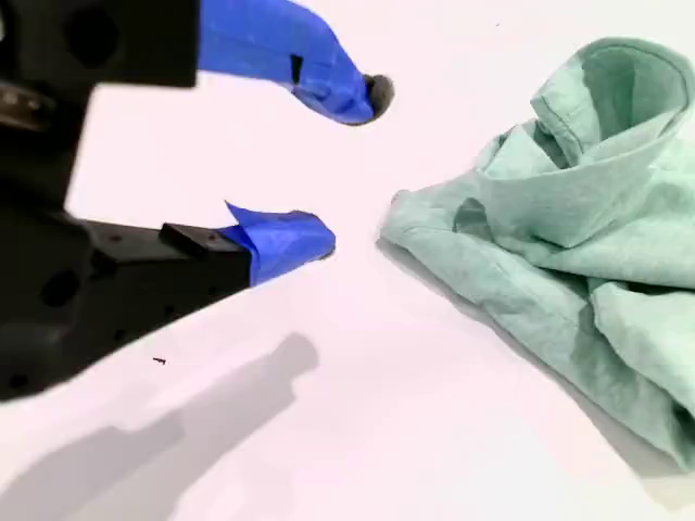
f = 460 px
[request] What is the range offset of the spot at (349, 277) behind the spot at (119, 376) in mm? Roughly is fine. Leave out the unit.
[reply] 29
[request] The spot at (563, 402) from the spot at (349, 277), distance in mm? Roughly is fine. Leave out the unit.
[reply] 81
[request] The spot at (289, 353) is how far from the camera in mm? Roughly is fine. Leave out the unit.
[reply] 144
